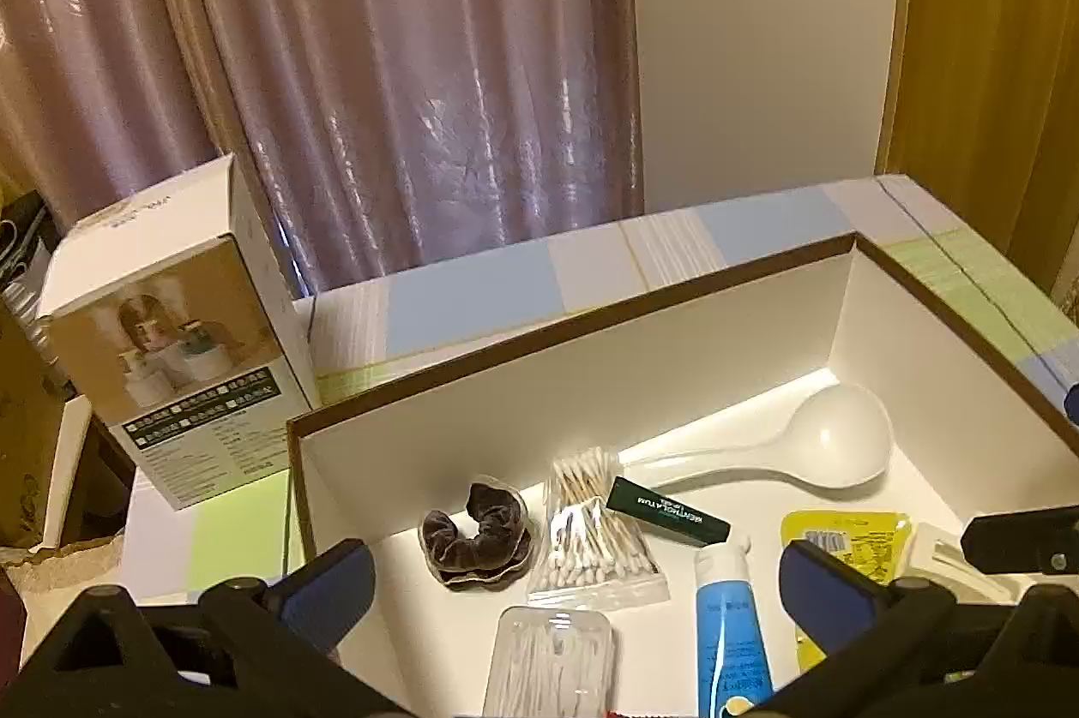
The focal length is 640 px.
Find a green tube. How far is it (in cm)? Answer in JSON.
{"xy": [667, 515], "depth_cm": 34.3}
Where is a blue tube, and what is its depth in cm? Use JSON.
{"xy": [732, 634], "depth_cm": 29.3}
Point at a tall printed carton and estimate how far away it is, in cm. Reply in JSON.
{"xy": [177, 352], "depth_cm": 31.8}
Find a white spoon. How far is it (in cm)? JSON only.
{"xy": [828, 436], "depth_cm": 37.8}
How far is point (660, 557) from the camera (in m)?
0.35
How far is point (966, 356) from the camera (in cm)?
30.3
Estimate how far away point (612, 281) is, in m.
0.53
